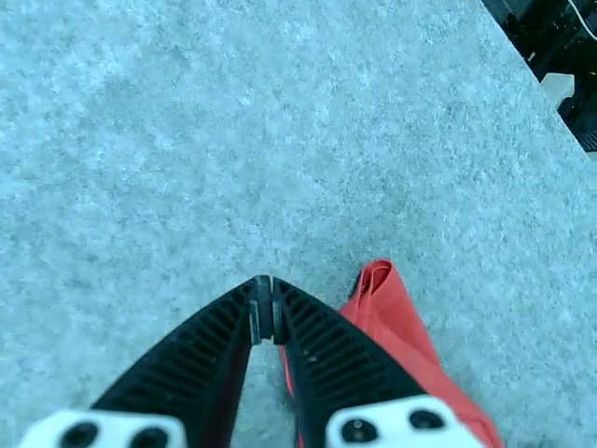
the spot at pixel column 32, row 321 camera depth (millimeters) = 198
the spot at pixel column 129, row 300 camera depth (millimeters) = 212
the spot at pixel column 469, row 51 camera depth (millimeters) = 275
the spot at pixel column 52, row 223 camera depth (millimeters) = 200
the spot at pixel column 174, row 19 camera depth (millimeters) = 219
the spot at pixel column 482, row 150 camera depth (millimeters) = 277
